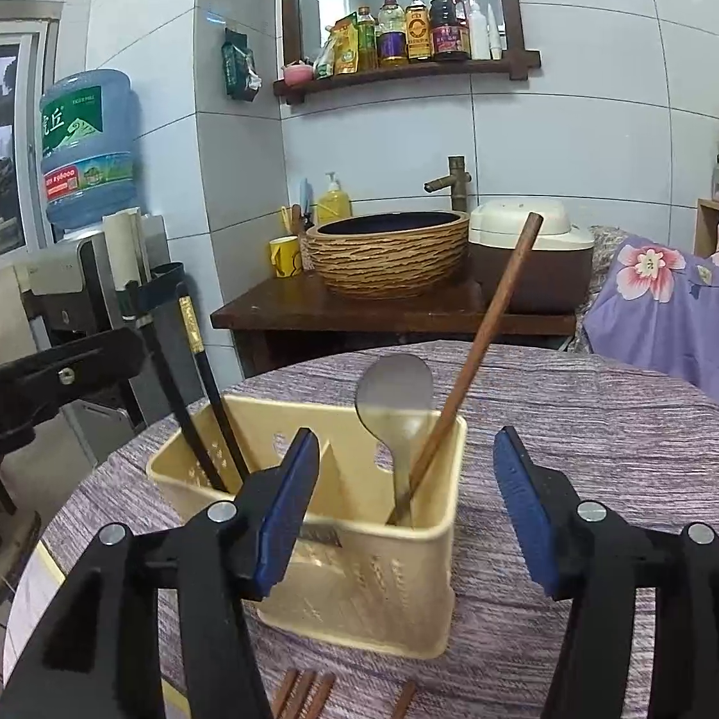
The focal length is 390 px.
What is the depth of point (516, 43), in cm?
82.3
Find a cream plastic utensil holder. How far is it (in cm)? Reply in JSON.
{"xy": [367, 584], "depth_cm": 14.5}
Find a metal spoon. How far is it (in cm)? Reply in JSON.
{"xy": [396, 388], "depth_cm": 16.8}
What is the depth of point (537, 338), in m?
0.714
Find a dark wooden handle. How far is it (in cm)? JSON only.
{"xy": [492, 322], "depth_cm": 16.9}
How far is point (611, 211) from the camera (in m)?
0.989
